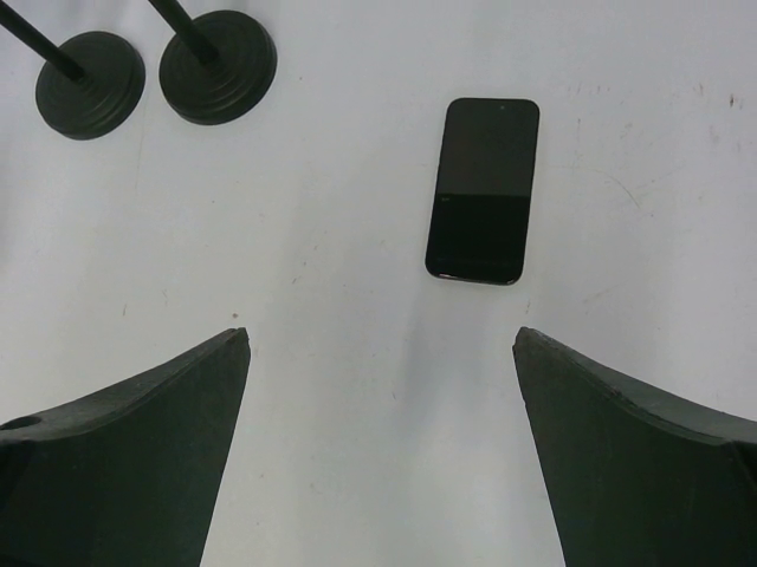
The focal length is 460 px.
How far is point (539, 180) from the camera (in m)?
0.349
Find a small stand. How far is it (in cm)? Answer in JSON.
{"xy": [219, 58], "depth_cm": 41.2}
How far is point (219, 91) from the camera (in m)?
0.409
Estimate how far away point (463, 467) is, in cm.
31.7
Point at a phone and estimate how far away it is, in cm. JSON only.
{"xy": [485, 177], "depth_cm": 35.1}
